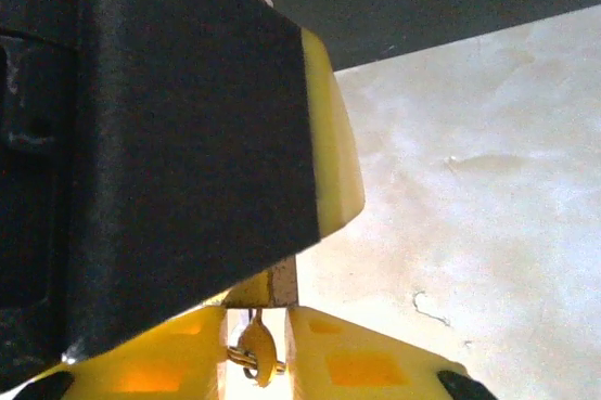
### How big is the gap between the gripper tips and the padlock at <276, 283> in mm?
17 mm in a straight line.

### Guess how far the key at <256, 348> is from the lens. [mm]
Close to 86 mm.

